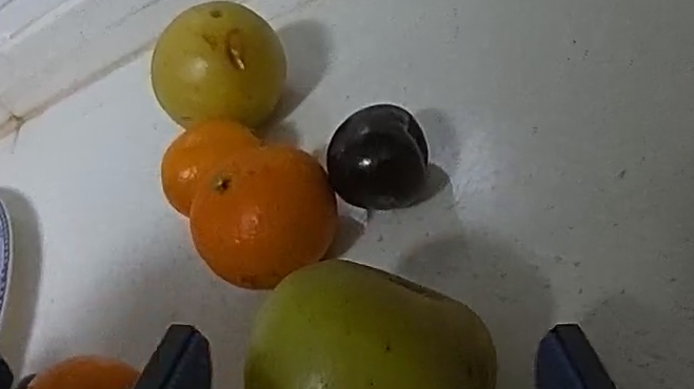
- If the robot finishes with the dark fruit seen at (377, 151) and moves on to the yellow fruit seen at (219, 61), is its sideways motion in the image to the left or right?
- Left
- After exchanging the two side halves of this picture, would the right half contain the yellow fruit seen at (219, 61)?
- Yes
